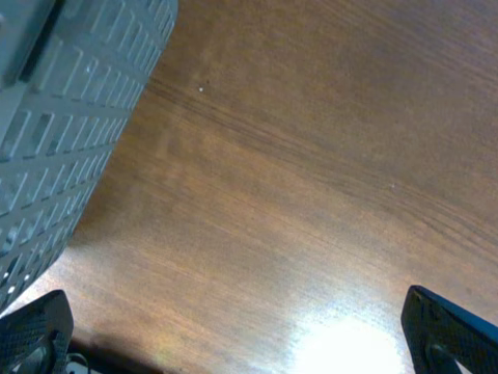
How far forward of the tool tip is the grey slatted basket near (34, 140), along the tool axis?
10.4 centimetres
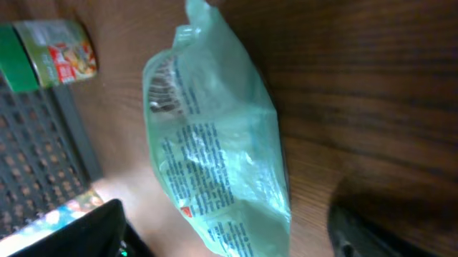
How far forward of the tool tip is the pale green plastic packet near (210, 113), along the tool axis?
1.5 centimetres
